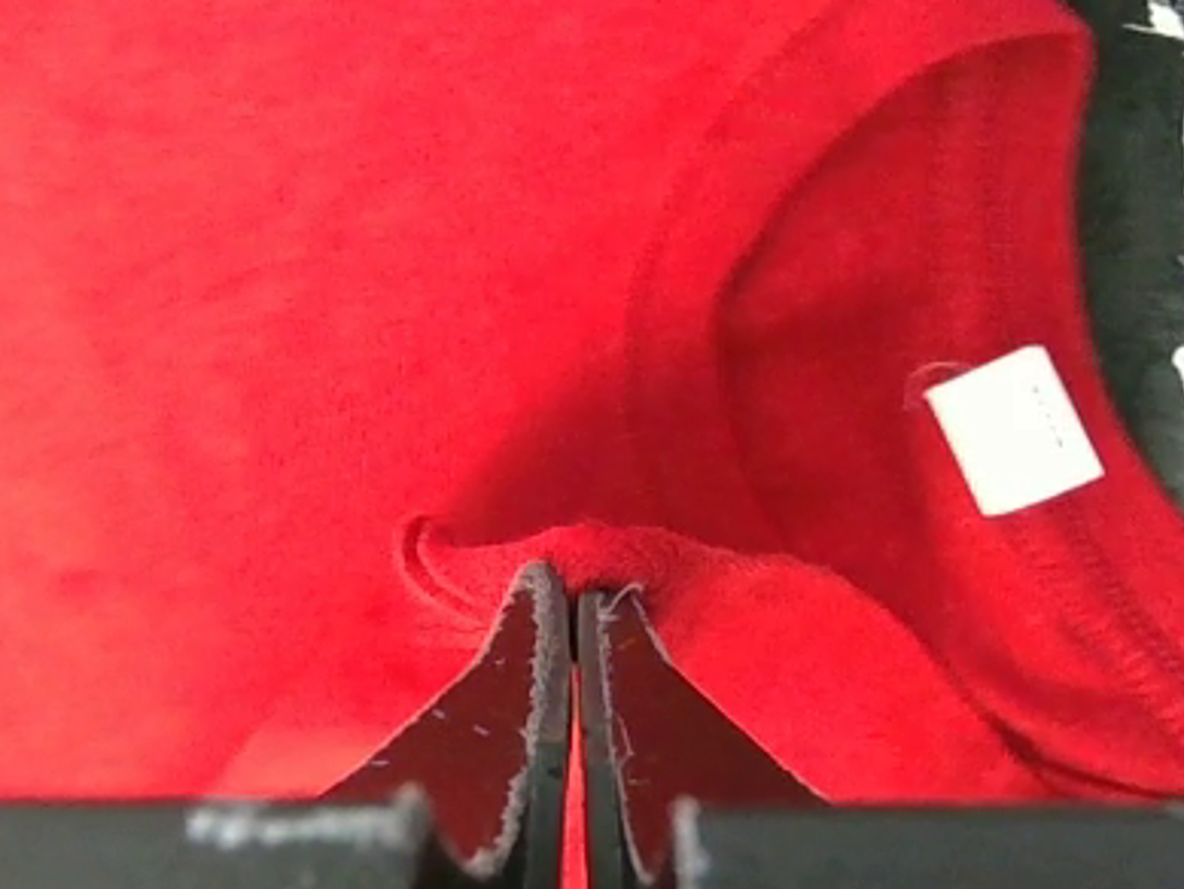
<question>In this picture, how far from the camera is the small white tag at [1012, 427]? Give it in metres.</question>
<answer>0.21 metres</answer>
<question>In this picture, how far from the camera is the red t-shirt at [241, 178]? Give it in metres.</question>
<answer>0.27 metres</answer>
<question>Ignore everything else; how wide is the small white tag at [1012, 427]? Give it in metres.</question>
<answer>0.02 metres</answer>
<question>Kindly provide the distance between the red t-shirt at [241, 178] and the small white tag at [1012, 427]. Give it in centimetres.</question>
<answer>18 centimetres</answer>
